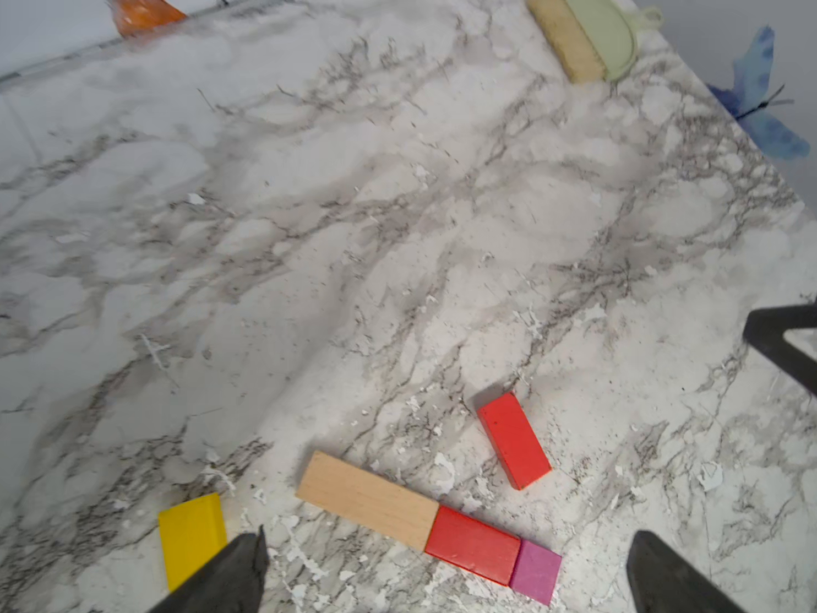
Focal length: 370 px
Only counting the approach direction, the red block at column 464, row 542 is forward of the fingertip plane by 98 mm.
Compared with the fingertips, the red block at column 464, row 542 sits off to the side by 17 mm right.
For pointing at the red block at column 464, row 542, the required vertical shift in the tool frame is down.
